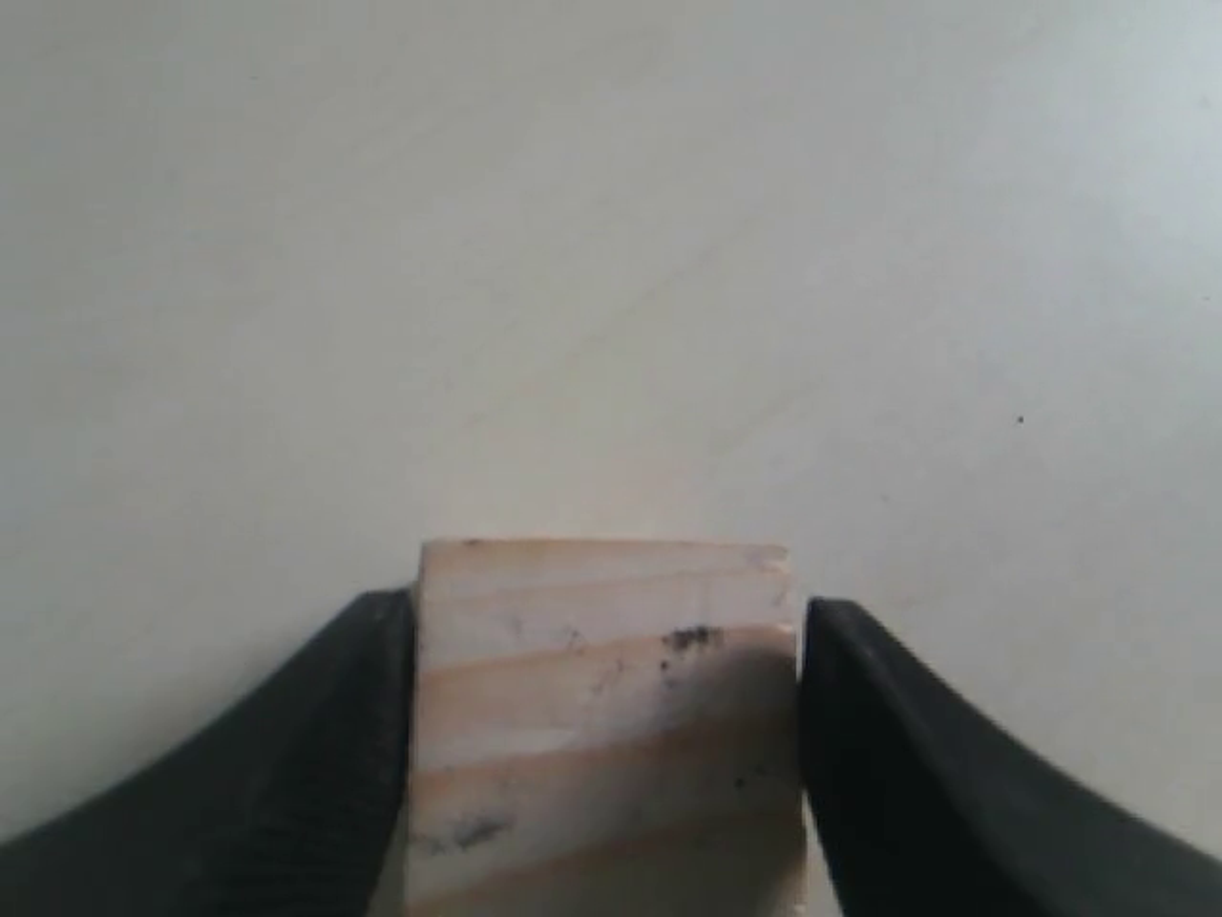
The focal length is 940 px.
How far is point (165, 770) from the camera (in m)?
0.075
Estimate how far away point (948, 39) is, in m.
0.208
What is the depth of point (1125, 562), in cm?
18.6
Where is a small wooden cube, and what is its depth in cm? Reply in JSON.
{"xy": [606, 717], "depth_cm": 10.4}
